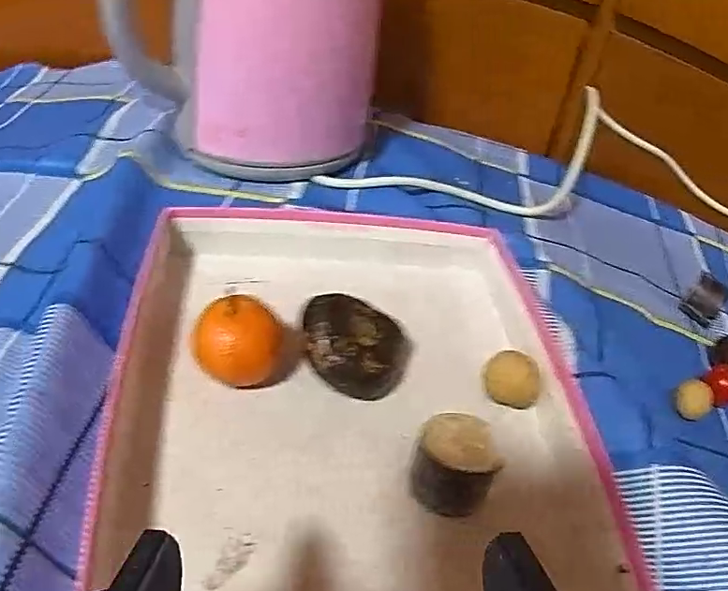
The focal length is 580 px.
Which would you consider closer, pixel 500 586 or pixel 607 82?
pixel 500 586

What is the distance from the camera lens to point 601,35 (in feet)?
1.58

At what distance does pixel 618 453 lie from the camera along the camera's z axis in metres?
0.24

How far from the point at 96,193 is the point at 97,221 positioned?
44mm

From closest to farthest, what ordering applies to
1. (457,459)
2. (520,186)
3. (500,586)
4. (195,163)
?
(500,586), (457,459), (195,163), (520,186)

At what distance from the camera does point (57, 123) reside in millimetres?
445

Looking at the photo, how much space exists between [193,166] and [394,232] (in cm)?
16.9

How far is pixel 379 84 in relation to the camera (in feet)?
1.78

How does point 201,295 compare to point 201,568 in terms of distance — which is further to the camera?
point 201,295

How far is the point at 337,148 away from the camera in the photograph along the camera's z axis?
403 mm

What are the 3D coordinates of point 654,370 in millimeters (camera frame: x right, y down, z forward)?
(179, 40, 319)

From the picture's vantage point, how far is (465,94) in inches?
21.08

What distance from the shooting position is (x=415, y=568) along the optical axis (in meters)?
0.19

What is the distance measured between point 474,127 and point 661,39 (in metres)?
0.21

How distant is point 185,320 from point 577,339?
0.678 ft

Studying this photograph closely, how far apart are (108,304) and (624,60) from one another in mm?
496

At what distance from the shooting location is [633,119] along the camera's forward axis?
1.685 feet

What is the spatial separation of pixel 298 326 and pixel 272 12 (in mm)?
199

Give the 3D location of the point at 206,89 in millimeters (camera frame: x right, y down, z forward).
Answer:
(-102, -140, 358)

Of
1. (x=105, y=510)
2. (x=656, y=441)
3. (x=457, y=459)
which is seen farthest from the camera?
(x=656, y=441)

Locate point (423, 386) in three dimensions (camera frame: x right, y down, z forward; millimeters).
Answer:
(28, 42, 266)

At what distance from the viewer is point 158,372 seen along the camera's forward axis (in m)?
0.24

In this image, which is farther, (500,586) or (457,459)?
(457,459)
